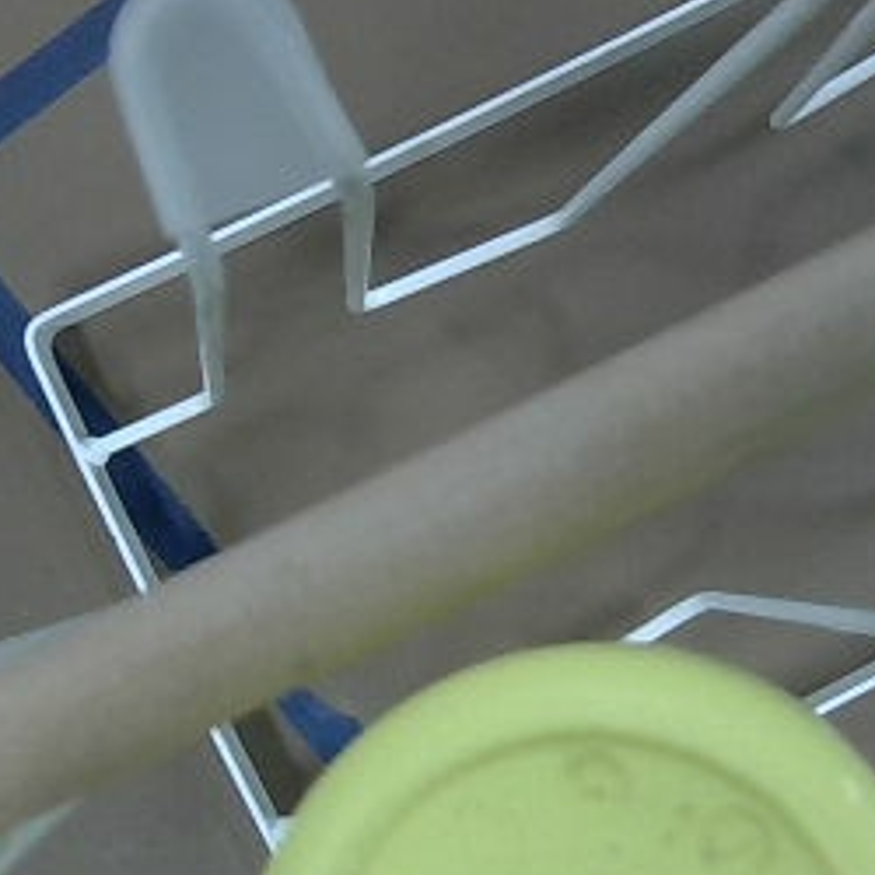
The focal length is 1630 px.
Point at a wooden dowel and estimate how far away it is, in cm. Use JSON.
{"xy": [642, 432], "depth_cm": 13.5}
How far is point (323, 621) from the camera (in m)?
0.13
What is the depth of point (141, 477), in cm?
30.4
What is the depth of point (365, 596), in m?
0.14
